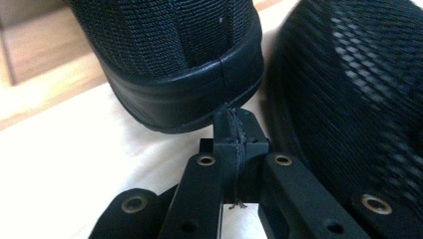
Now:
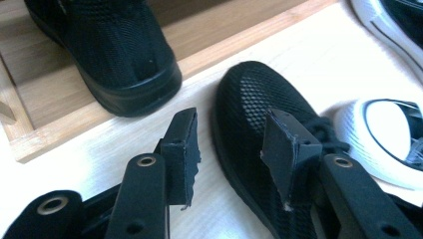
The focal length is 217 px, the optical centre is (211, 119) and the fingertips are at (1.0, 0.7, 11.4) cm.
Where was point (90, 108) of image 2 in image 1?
[87, 60]
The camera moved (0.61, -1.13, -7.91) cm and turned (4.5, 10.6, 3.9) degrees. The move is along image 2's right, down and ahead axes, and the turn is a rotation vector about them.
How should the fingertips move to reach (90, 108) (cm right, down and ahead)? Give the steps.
Same point in image 1: (87, 60)
Lens distortion: small
Without the rotation = (87, 60) rotated by (-4.5, -10.6, -3.9) degrees = (26, 82)
Parallax in x = 26 − 90 = -64 px
Pixels from centre = 26 − 211 = -185 px
Depth = (focal length × move right − pixels from centre × move ahead) / parallax = (217 × 0.61 − (-185) × (-7.91)) / (-64) = (132.37 − 1463.35) / (-64) = -1330.98 / (-64) = 20.8 cm
Right of the camera = (x − centre x) × depth / focal length = (90 − 211) × 20.8 / 217 = -11.6 cm
Down from the camera = (y − centre y) × depth / focal length = (108 − 119) × 20.8 / 217 = -1.1 cm
From the fingertips = (right, down, depth) − fingertips = (-11.6, -1.1, 20.8) − (1.0, 0.7, 11.4) = (-12.6, -1.8, 9.4) cm
If I closed now, would that point be between the fingertips? no
